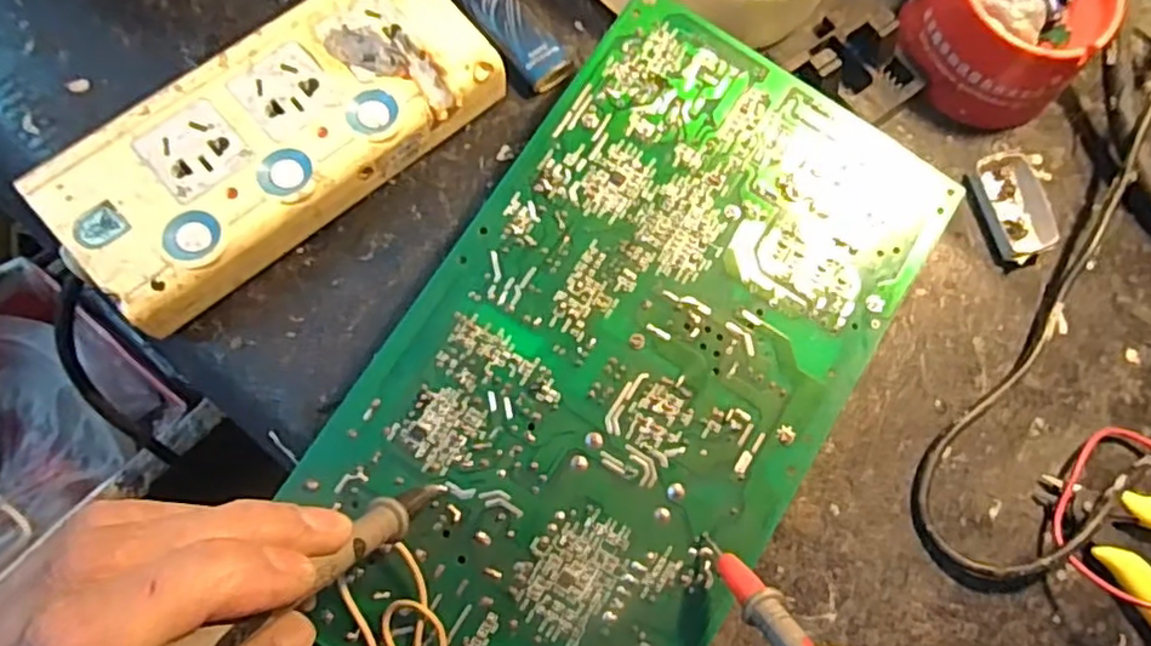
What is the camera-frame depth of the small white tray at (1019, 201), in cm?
34.1
